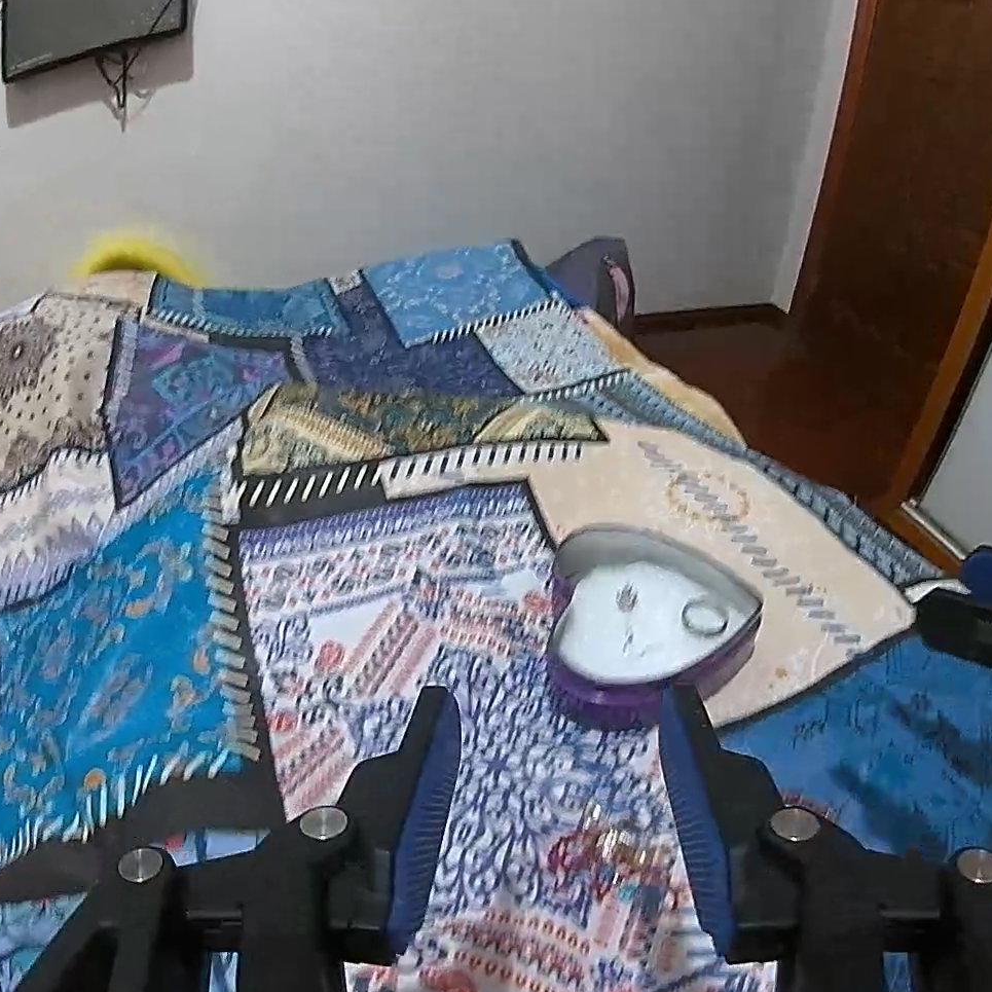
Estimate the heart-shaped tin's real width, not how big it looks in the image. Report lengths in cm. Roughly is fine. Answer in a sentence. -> I'd say 9 cm.
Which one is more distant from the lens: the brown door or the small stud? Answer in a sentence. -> It's the brown door.
